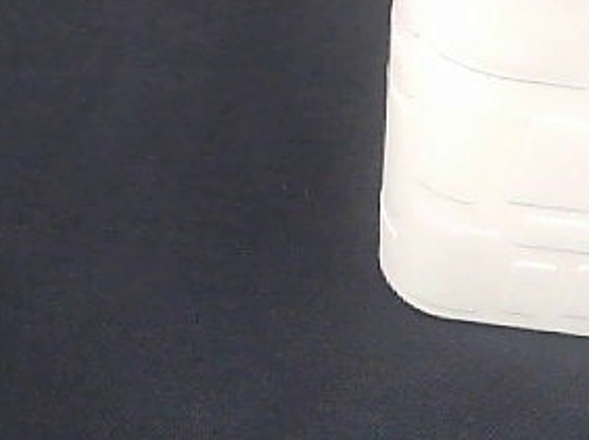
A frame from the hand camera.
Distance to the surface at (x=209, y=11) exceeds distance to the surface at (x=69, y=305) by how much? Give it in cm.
13.0 centimeters
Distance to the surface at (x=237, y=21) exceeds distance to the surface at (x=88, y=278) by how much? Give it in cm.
11.7 centimeters
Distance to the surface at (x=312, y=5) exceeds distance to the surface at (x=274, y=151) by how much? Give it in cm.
7.5 centimeters
